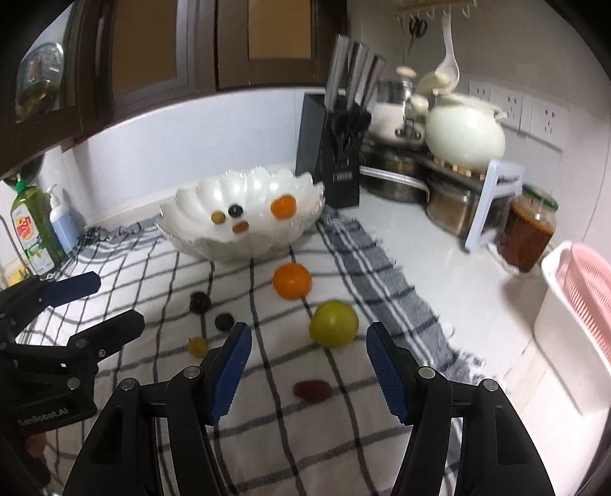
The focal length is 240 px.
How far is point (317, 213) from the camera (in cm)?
33.0
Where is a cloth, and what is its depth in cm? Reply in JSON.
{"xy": [277, 443], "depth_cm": 14.8}
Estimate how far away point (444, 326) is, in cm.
23.0
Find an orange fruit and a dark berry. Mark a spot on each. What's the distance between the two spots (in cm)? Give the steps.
Orange fruit: pixel (291, 281), depth ≈ 26.2 cm
Dark berry: pixel (200, 303), depth ≈ 24.9 cm
Difference in the image plane ≈ 10.9 cm
Depth difference = 26.2 − 24.9 = 1.3 cm
Straight-line distance = √(difference in the image plane² + depth difference²) = √(10.9² + 1.3²) = 11.0 cm
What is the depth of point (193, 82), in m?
0.432
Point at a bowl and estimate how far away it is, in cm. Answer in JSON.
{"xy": [185, 223], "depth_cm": 38.4}
